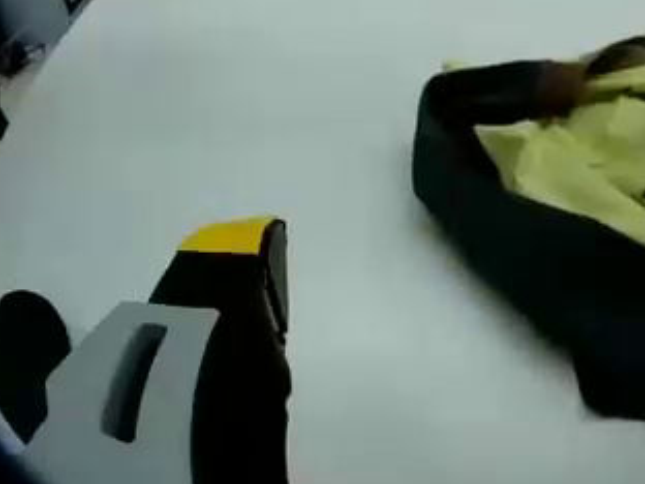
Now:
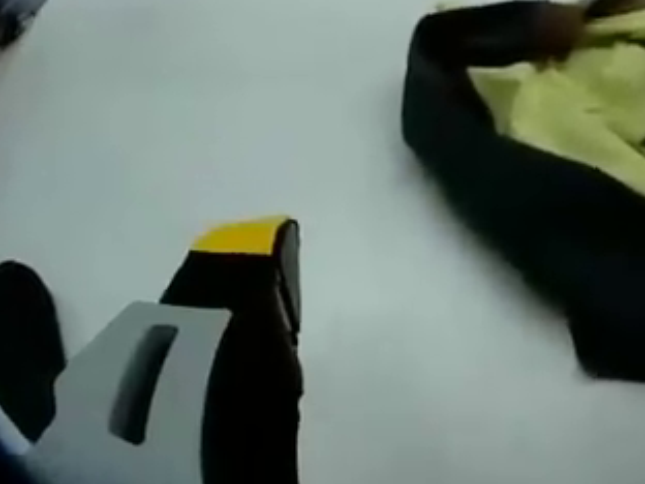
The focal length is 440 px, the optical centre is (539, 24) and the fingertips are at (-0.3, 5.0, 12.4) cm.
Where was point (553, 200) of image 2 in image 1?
[557, 251]
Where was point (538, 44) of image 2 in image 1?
[541, 102]
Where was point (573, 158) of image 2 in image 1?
[576, 211]
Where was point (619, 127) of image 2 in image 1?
[620, 180]
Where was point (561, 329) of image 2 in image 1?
[566, 373]
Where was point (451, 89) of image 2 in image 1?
[458, 147]
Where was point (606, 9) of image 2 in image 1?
[608, 65]
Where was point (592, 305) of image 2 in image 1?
[596, 351]
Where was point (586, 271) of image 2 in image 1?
[589, 318]
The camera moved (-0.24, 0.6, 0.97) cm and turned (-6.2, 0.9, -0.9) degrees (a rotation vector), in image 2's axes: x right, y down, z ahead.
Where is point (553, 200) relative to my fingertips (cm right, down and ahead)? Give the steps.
Same point in image 1: (557, 251)
Lens distortion: too large to triangulate
Estimated depth ≈ 16.2 cm
Right of the camera ≈ 0.6 cm
Down from the camera ≈ 6.9 cm
Offset = (right, down, depth) − fingertips = (0.6, 6.9, 16.2) − (-0.3, 5.0, 12.4) = (0.9, 1.9, 3.8) cm
Between the fingers? no
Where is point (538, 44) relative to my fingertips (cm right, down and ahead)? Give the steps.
Same point in image 1: (541, 102)
Lens distortion: small
Corrected for the turn = (541, 102) rotated by (6.2, -0.9, 0.9) degrees = (533, 54)
Shift in y = 54 − 44 = 10 px
Pixels from centre = 54 − 24 = 30 px
Depth = (focal length × move down − pixels from centre × move ahead) / shift = (440 × 0.6 − 30 × 0.97) / 10 = (264 − 29.1) / 10 = 234.9 / 10 = 23.5 cm
Right of the camera = (x − centre x) × depth / focal length = (538 − 539) × 23.5 / 440 = -0.1 cm
Down from the camera = (y − centre y) × depth / focal length = (44 − 24) × 23.5 / 440 = 1.1 cm
Offset = (right, down, depth) − fingertips = (-0.1, 1.1, 23.5) − (-0.3, 5.0, 12.4) = (0.2, -3.9, 11.1) cm
Between the fingers? no
